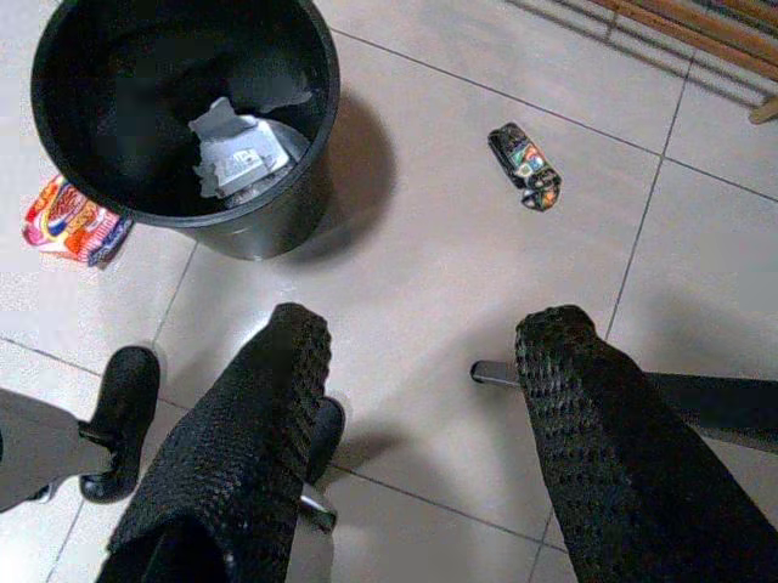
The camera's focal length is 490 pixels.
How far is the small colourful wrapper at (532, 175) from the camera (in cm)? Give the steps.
Real size ≈ 12.8 cm
Edges: (504, 125), (551, 207)
Apparent size = √((551 - 504)² + (207 - 125)²) = 95 px
Distance = focal length · real size / apparent size = 490 · 12.8 / 95 = 66.0 cm
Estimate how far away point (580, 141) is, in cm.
66.3
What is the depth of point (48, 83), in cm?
40.2
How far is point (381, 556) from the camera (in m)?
0.590
